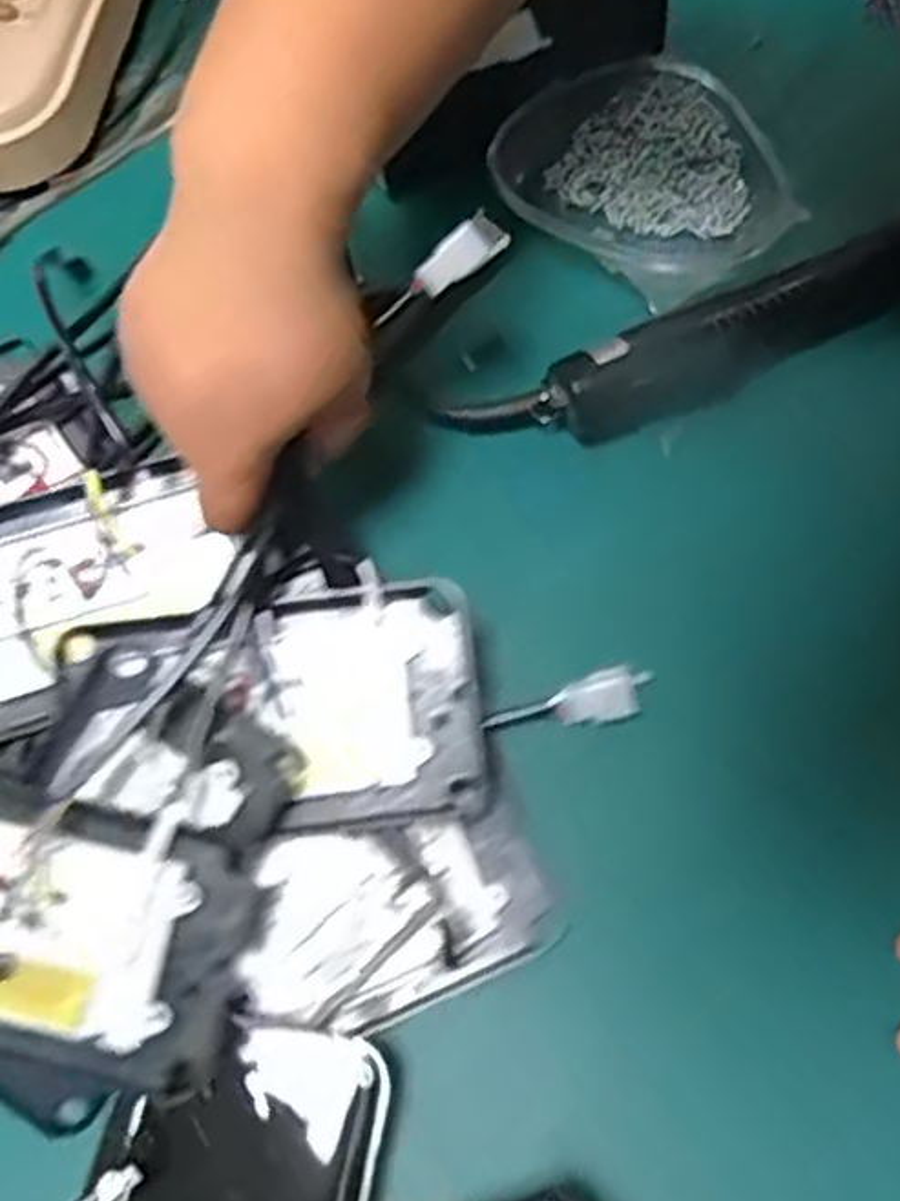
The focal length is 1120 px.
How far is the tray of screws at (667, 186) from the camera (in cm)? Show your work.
Opposite edges: (560, 82), (717, 286)
True size ~ 13.1 cm
Apparent size = sqrt((717 - 560)**2 + (286 - 82)**2) = 257 px
Depth = focal length * true size / apparent size = 1120 * 13.1 / 257 = 57.1 cm
